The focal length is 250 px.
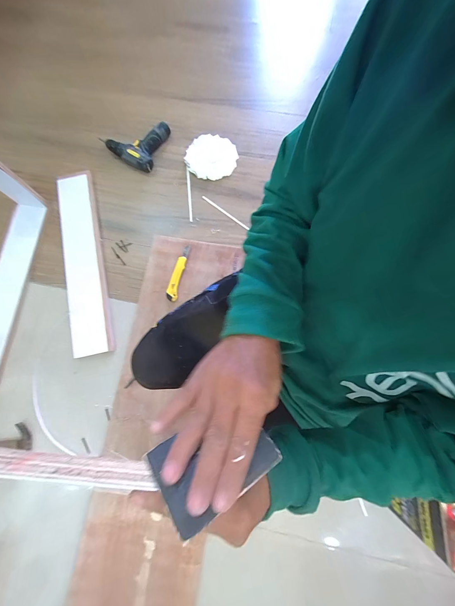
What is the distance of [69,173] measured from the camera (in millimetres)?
869

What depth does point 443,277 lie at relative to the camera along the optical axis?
0.190 meters

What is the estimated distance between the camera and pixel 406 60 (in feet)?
0.544

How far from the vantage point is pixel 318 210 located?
11.19 inches

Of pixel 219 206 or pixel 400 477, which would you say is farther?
pixel 219 206

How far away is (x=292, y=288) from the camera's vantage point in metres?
0.333

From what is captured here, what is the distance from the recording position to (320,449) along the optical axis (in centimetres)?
25.9

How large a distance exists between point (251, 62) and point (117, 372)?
1.297 m

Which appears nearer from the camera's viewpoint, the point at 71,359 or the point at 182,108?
the point at 71,359

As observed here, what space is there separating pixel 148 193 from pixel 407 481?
95.1 centimetres

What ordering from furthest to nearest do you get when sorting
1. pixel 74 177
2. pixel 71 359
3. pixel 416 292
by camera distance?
pixel 74 177
pixel 71 359
pixel 416 292

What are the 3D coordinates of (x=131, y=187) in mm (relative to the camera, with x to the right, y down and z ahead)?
(-342, -404, 865)

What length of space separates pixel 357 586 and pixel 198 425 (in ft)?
3.363

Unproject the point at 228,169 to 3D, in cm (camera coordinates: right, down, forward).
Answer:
(0.1, -48.3, 91.2)

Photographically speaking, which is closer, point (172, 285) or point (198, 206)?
point (172, 285)

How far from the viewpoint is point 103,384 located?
74.0cm

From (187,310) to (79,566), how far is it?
2.504 feet

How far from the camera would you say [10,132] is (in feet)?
2.958

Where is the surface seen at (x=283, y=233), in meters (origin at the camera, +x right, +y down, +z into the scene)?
(0.069, -0.088, 0.321)

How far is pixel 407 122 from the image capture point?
174 mm

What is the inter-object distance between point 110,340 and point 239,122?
888 millimetres

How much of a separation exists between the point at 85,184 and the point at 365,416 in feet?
3.354

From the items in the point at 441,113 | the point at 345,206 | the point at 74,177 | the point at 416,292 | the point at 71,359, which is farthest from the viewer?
the point at 74,177
